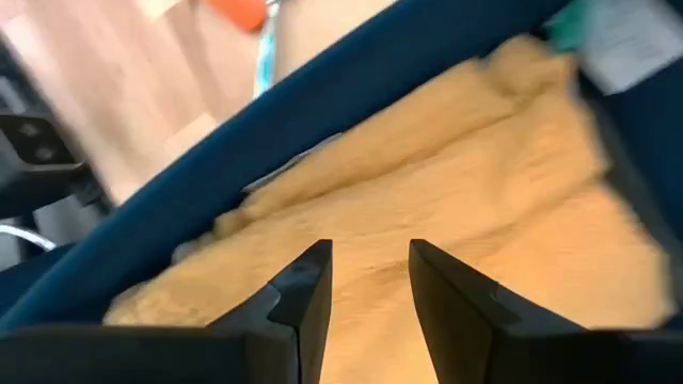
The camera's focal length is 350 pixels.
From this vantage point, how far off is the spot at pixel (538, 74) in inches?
7.6 in
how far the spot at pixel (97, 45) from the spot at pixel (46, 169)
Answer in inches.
3.6 in
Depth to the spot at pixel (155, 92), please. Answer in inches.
9.5 in
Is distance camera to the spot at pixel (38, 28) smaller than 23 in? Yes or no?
Yes
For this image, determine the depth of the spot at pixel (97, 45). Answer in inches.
9.4 in
